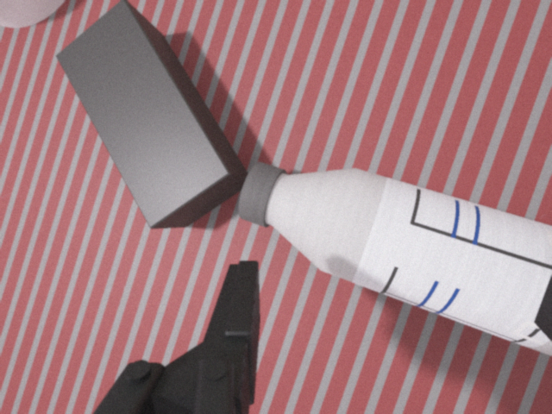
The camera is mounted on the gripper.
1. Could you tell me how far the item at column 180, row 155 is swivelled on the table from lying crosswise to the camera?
approximately 58 degrees
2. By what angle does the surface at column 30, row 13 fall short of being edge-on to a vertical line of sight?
approximately 0 degrees
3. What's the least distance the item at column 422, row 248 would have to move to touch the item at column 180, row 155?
approximately 0.8 cm
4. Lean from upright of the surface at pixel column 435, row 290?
approximately 57 degrees
